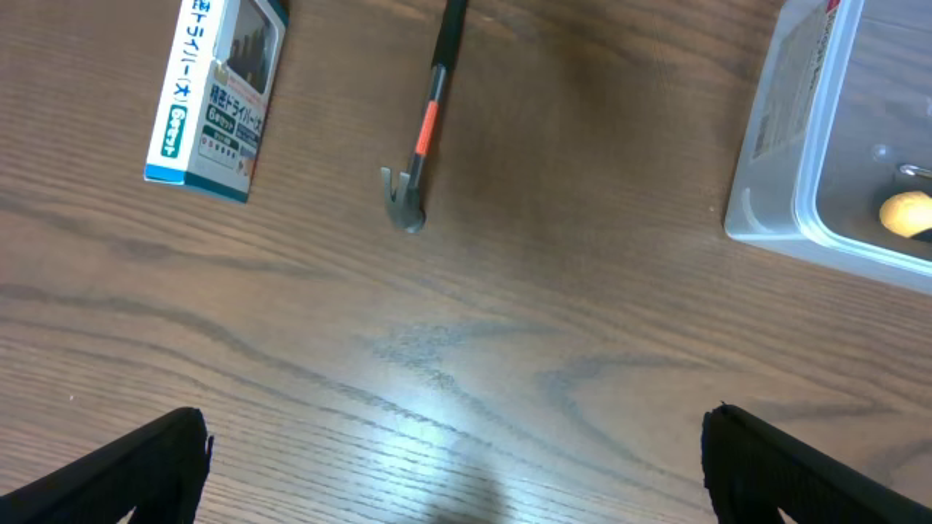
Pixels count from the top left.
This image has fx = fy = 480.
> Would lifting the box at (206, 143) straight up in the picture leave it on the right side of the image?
no
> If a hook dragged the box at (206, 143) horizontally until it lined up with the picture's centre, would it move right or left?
right
